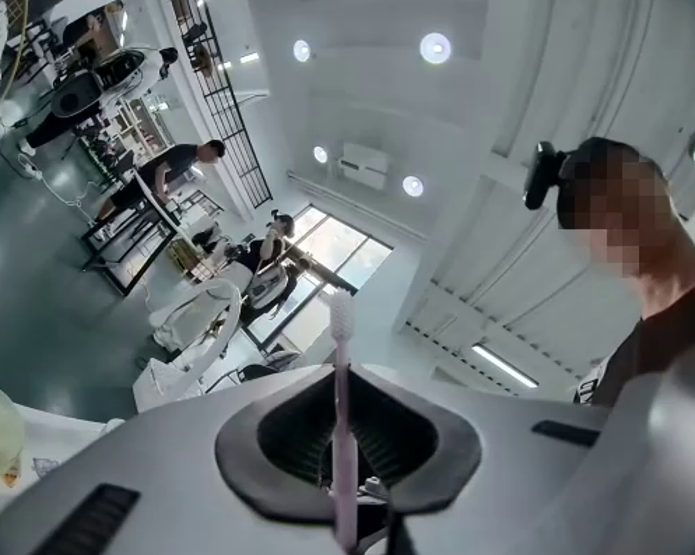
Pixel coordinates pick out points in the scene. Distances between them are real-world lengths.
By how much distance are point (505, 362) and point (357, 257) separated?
14.632ft

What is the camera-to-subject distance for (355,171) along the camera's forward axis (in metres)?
5.513

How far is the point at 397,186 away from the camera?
551.3cm

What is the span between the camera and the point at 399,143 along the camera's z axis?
4646 mm

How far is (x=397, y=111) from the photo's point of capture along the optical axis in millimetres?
4070

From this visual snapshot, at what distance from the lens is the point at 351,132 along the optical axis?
203.81 inches

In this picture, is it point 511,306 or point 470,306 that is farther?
point 470,306

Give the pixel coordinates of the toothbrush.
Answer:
[341,418]

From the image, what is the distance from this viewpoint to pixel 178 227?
145.7 cm

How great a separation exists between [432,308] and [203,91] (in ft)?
22.591

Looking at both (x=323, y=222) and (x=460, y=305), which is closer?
(x=460, y=305)

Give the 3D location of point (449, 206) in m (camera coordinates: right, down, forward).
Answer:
(0.845, -0.582, 1.593)

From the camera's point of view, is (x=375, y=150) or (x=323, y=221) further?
(x=323, y=221)

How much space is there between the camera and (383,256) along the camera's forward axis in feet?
19.804

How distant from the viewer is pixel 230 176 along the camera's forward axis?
5135 mm

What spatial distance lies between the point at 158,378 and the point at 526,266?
2906 mm

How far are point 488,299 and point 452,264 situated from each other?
666mm

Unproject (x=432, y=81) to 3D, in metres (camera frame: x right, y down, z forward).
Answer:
(1.768, -3.944, 3.137)
